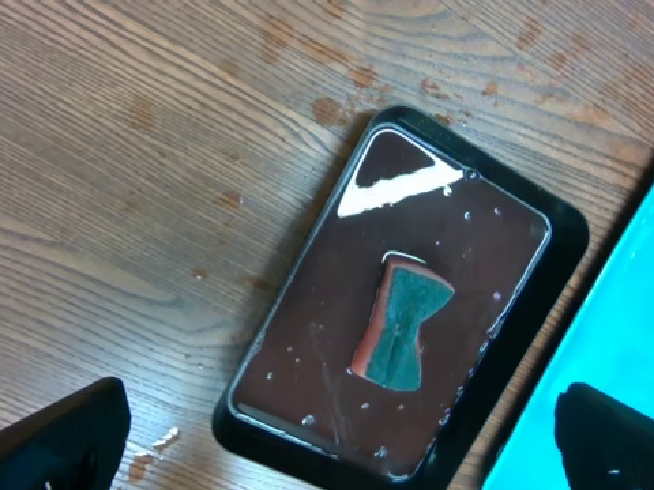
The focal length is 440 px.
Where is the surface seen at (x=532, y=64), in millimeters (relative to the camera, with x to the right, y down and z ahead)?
(160, -141, 337)

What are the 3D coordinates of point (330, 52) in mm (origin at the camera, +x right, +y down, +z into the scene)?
(3, -140, 321)

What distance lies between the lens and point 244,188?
0.328 meters

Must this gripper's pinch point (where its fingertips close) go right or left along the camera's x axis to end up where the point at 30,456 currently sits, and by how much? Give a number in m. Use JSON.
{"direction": "left", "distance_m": 0.047}

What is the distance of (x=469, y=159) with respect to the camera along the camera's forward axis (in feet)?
1.091

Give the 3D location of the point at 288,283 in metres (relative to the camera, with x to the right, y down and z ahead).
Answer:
(-0.029, 0.029, 0.336)

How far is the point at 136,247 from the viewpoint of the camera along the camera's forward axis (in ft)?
1.068

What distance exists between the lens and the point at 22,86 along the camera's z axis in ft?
0.998

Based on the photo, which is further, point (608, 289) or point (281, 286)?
point (608, 289)

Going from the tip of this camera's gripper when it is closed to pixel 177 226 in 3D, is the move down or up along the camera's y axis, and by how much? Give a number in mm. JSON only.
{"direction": "up", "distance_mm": 47}

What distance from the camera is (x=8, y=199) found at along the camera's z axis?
0.312m

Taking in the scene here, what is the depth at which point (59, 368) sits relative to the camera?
331 millimetres

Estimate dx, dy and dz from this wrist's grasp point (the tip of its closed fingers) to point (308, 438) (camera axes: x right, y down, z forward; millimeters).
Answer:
(-17, 122, 260)

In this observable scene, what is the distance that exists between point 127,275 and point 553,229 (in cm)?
33.1

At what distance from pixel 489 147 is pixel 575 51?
0.103m

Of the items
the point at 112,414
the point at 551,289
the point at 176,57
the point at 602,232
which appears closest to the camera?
the point at 112,414

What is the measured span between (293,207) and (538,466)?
0.314m

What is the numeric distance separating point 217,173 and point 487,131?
208 mm

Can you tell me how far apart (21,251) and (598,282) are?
444 millimetres

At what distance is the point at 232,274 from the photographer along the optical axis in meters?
0.335

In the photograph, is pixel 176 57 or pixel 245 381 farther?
pixel 245 381

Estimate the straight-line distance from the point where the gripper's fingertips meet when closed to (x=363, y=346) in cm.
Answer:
25.0

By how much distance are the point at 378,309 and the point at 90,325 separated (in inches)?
8.36

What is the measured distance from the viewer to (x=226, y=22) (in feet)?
1.022

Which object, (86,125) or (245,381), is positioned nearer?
(86,125)

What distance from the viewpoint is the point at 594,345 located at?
1.221 ft

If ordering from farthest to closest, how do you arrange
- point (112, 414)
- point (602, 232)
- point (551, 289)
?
point (602, 232)
point (551, 289)
point (112, 414)
